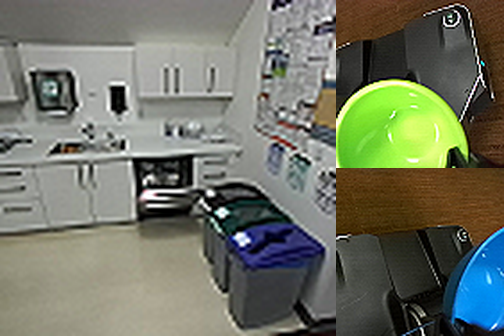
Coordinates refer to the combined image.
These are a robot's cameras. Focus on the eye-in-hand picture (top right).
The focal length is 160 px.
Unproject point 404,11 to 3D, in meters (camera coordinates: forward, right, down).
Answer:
(0.875, -0.079, -0.387)

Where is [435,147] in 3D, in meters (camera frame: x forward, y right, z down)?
(0.161, 0.015, 0.063)

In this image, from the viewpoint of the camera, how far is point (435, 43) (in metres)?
0.503

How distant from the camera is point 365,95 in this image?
158 mm

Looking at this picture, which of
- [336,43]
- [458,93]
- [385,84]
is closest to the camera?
[385,84]

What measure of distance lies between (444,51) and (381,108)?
35.6 cm

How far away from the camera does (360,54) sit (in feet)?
2.140

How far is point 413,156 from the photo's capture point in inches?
6.41

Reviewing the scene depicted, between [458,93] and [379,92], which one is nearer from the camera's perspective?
[379,92]

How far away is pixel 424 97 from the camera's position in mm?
160

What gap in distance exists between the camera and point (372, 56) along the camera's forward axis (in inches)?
26.56

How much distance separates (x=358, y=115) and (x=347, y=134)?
0.072 ft

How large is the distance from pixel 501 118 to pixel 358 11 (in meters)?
1.003

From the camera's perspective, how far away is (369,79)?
64.2 cm

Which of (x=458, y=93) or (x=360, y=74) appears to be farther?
(x=360, y=74)

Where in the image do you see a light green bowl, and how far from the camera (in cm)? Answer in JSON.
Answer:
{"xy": [399, 127], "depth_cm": 17.8}

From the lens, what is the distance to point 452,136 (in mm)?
153

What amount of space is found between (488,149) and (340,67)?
706 millimetres
